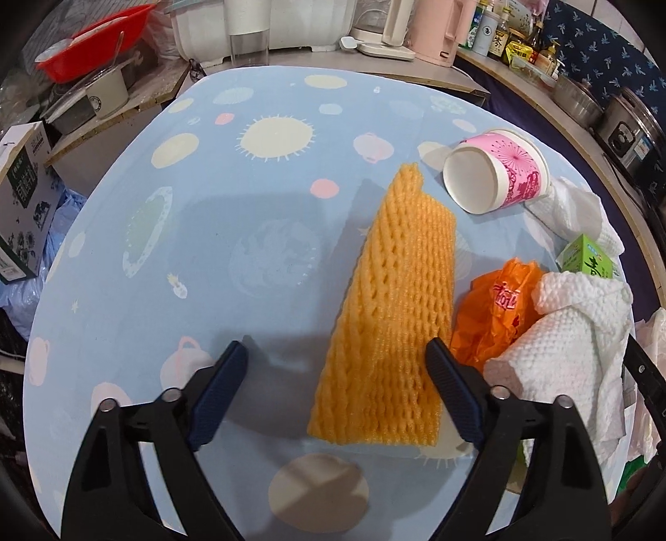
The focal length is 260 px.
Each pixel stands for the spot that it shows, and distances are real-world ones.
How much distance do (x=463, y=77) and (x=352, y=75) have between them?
0.432 metres

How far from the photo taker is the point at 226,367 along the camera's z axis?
3.50 inches

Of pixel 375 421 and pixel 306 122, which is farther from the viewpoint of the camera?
pixel 306 122

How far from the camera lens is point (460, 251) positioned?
15.5cm

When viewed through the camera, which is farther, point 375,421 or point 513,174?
point 513,174

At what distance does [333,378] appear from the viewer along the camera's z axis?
0.089 metres

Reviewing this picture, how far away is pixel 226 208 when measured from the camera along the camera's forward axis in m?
0.153

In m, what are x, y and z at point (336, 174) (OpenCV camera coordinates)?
(0.001, -0.069, 0.175)

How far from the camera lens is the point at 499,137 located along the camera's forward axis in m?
0.157

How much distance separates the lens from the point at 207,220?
148 mm

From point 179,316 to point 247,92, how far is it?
0.254 metres

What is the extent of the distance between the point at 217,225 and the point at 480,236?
0.181m

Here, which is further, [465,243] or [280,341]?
[465,243]

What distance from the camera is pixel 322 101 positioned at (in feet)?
0.741

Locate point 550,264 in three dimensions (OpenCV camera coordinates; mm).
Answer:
(187, -5, 163)

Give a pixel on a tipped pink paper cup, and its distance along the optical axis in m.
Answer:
[495, 171], 0.132 m

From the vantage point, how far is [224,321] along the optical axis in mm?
122

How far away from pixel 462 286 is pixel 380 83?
281 millimetres

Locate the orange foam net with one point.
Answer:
[396, 333]
